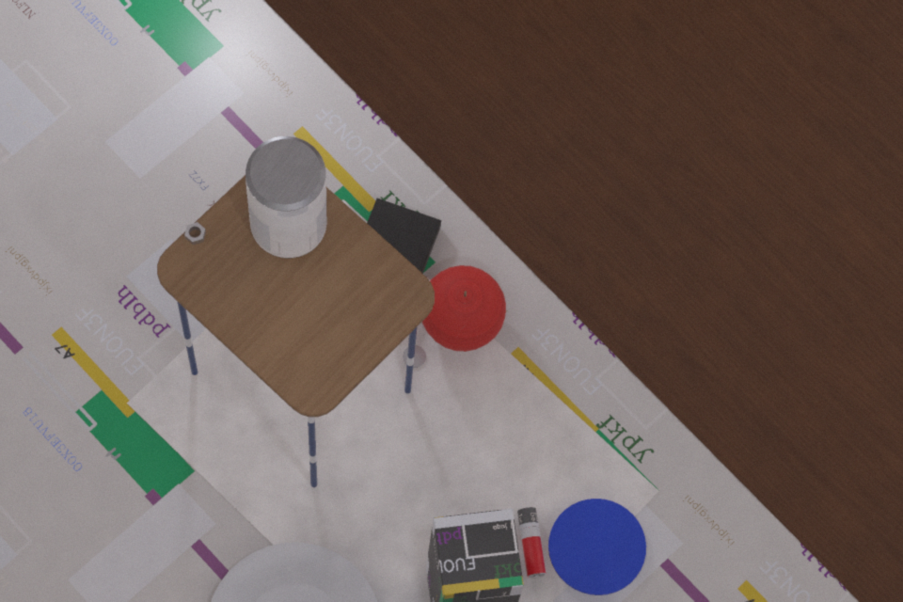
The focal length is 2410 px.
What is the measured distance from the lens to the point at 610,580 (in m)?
2.299

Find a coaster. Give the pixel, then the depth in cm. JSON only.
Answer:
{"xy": [597, 546], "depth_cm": 230.9}

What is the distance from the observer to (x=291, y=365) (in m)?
2.051

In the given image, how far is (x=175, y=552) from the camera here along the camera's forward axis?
229.5 centimetres

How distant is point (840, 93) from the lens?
330.1cm

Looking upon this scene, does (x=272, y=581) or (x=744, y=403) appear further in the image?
(x=744, y=403)

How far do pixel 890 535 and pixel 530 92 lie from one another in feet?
2.505

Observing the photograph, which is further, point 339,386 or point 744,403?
point 744,403

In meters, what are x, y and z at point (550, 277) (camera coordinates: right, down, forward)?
(0.132, -0.032, 3.197)

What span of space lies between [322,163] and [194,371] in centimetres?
42.3

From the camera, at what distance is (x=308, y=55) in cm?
246.7

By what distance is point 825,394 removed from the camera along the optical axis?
3161 millimetres

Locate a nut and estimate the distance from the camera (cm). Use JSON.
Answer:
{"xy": [193, 228], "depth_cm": 208.2}

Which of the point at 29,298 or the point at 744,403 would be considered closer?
the point at 29,298

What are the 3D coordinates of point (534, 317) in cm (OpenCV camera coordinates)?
(8.2, 1.6, 238.6)

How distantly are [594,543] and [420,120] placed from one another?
3.537ft

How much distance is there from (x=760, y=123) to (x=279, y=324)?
4.494 ft

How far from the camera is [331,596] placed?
2.282 meters

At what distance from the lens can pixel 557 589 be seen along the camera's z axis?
2.298m
